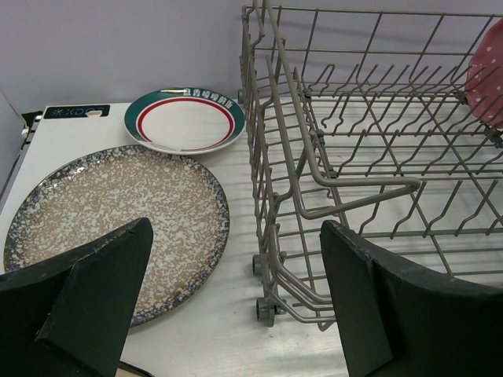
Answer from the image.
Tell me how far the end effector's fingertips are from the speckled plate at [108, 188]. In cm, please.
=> 34.9 cm.
